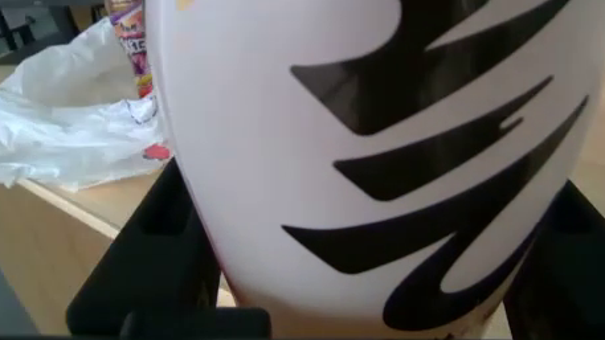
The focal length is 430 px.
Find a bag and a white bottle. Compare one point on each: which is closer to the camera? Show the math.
Bag: pixel (76, 130), depth ≈ 43.9 cm
White bottle: pixel (381, 15), depth ≈ 5.0 cm
Comparison: 5.0 < 43.9
Answer: white bottle
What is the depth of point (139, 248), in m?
0.078
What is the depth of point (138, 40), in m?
0.528
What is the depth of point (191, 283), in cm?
7.5
